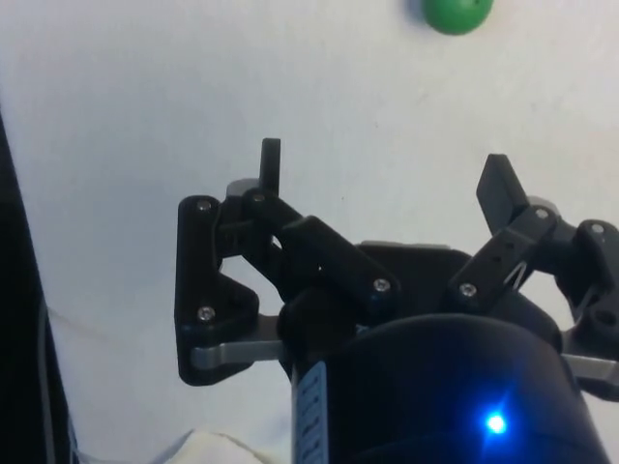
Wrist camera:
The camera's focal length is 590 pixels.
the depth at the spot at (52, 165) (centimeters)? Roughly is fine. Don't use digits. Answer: Forty-six centimetres.
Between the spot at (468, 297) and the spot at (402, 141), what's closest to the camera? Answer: The spot at (468, 297).
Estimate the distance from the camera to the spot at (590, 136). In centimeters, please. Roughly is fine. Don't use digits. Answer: Forty-four centimetres.
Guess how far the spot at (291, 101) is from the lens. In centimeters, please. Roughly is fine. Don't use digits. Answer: Forty-two centimetres.
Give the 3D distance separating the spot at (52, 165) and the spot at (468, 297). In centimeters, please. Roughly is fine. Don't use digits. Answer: Forty-one centimetres.
